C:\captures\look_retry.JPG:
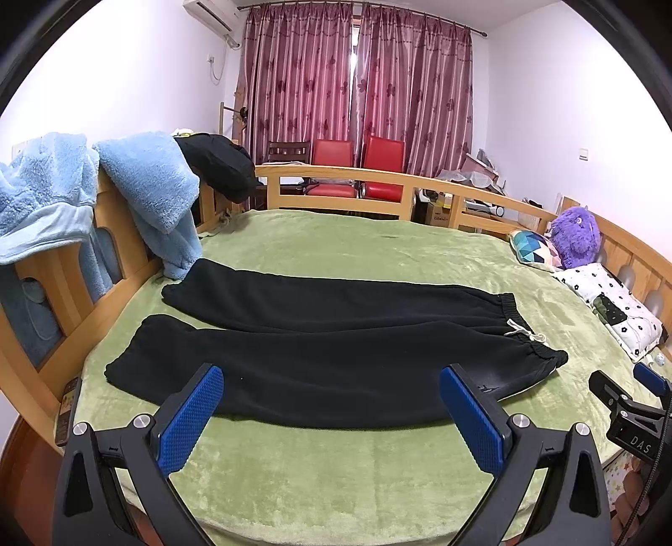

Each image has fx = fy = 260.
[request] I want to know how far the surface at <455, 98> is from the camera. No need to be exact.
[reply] The surface at <455, 98> sits about 1865 millimeters away.
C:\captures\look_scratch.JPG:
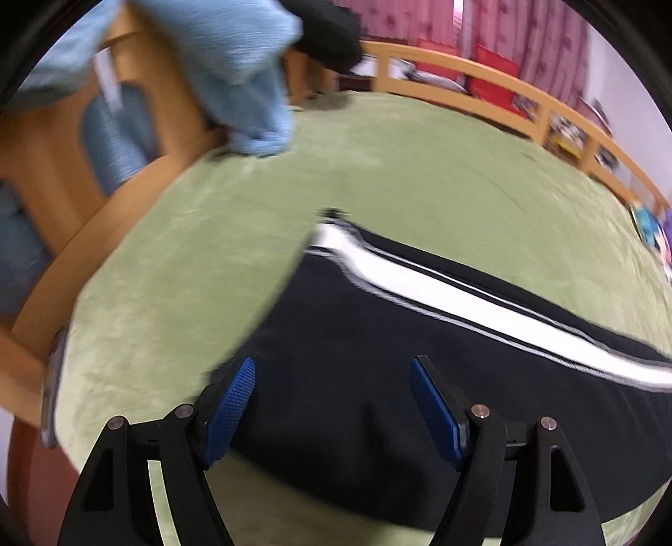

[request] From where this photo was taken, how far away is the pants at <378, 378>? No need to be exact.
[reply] 173 millimeters or so.
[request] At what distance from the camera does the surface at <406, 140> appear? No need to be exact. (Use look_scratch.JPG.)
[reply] The surface at <406, 140> sits about 517 millimeters away.
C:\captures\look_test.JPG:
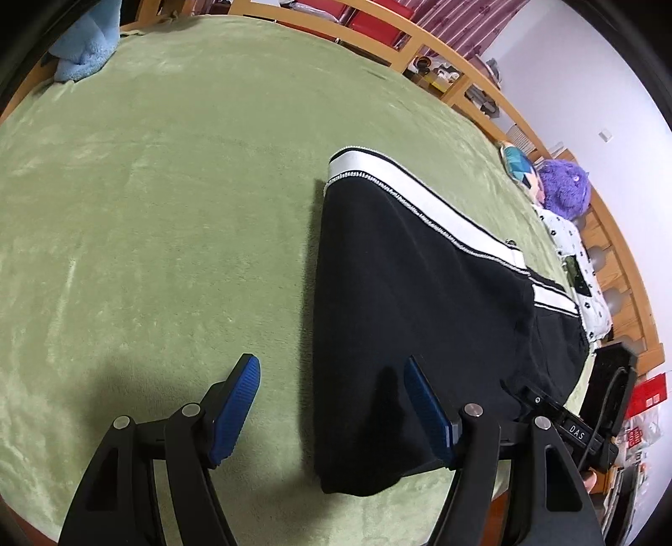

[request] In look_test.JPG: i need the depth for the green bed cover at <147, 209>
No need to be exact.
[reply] The depth is 148 millimeters.
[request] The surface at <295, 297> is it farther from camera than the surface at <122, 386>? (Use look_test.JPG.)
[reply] Yes.
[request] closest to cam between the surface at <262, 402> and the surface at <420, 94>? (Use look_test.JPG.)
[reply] The surface at <262, 402> is nearer.
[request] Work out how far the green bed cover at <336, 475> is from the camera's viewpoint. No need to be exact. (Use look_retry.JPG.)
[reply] It's roughly 275 millimeters from the lens.
